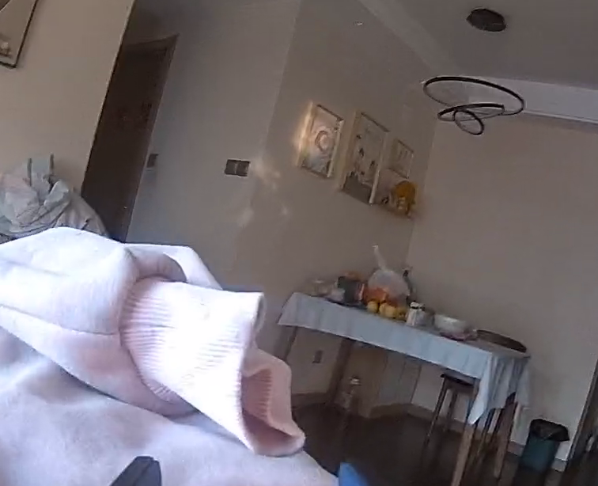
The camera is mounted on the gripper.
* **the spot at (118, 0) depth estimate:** 209.1 centimetres.
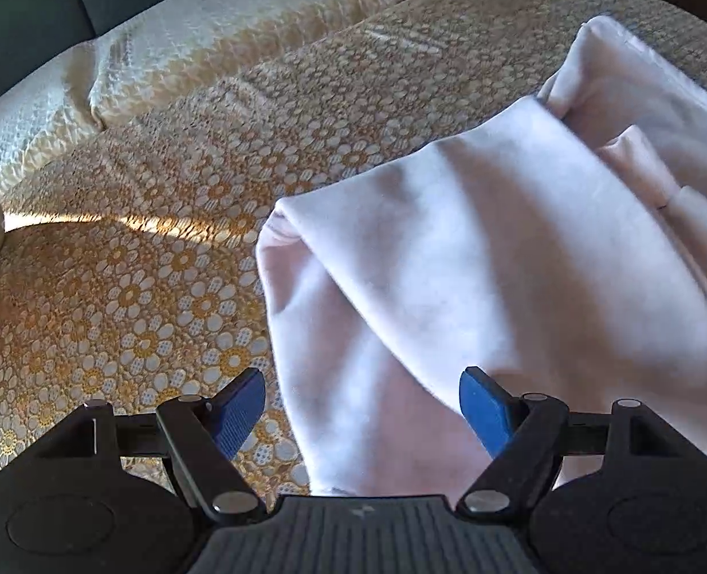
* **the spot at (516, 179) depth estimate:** 23.6 centimetres.
